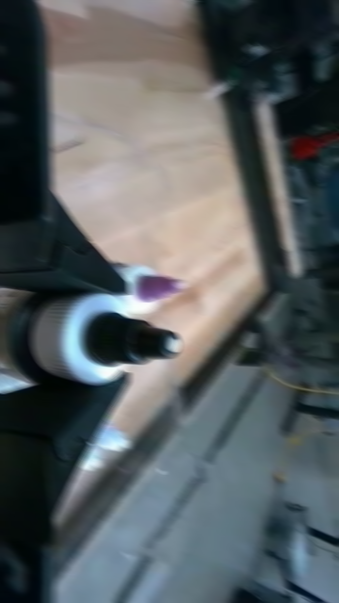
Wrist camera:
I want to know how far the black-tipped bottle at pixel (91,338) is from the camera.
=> It's 8.2cm away.
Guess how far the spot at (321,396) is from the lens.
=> 324.7cm from the camera.
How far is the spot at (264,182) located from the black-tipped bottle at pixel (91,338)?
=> Best guess: 49.8cm.
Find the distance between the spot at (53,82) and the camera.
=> 23.9cm from the camera.
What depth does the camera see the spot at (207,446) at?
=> About 178.5cm from the camera.
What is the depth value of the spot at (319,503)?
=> It's about 333.1cm away.
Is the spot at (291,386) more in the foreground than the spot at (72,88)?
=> no
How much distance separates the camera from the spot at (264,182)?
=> About 49.6cm.
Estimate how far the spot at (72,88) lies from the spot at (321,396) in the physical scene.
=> Around 363.2cm, point to point.
